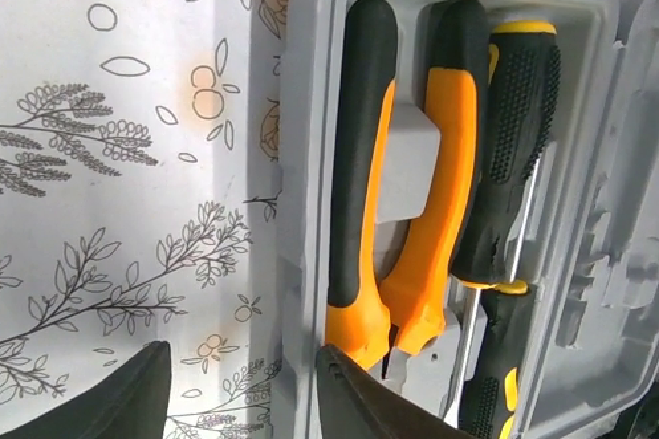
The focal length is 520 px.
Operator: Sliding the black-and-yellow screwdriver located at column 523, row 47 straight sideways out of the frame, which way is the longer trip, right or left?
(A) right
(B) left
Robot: (B)
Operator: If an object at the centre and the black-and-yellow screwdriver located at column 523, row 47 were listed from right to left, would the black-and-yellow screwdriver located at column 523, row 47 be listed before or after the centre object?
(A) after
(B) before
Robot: (B)
